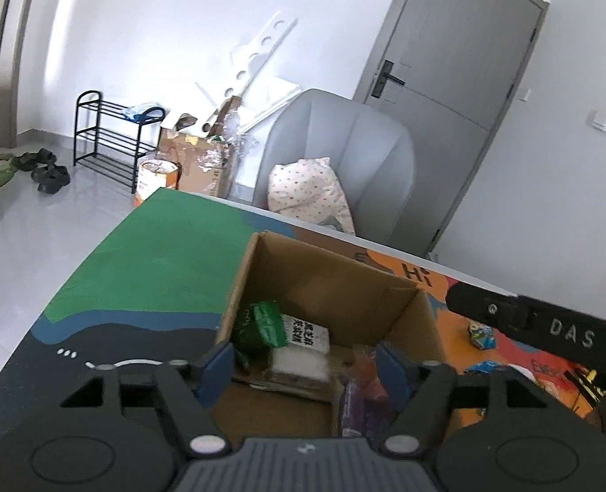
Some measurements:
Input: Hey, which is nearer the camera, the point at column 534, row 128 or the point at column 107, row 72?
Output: point at column 534, row 128
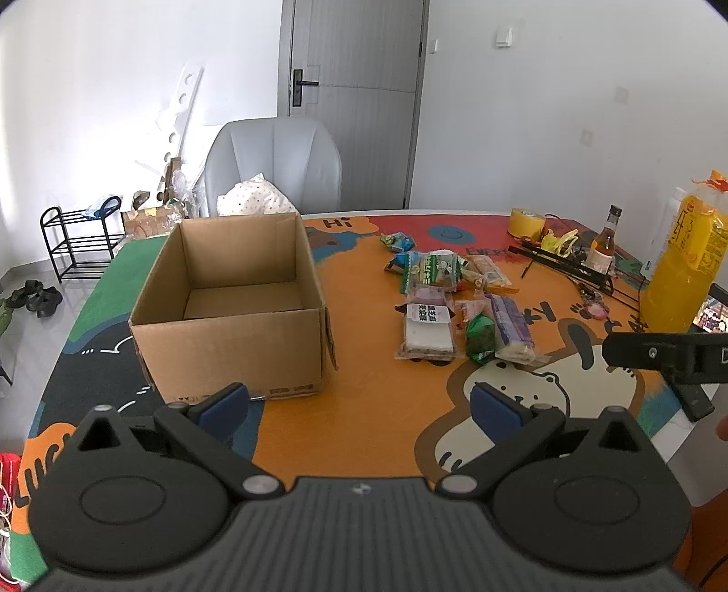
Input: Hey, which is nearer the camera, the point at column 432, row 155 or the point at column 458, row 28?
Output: point at column 458, row 28
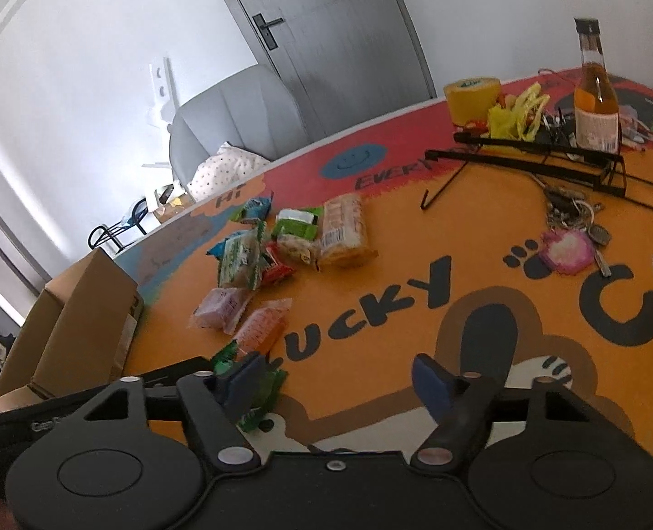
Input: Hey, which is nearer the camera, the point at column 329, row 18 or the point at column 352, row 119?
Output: point at column 329, row 18
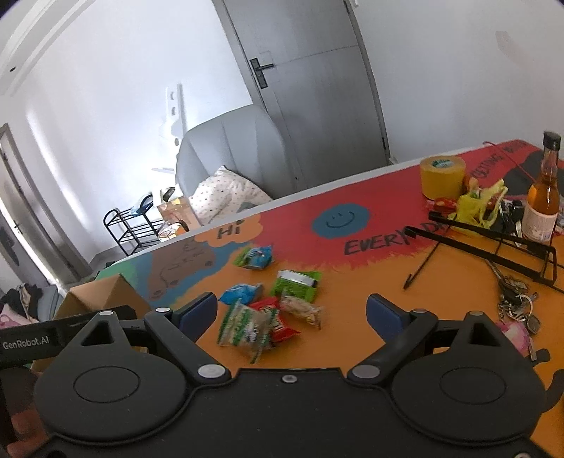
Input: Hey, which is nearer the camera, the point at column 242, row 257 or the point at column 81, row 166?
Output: point at column 242, row 257
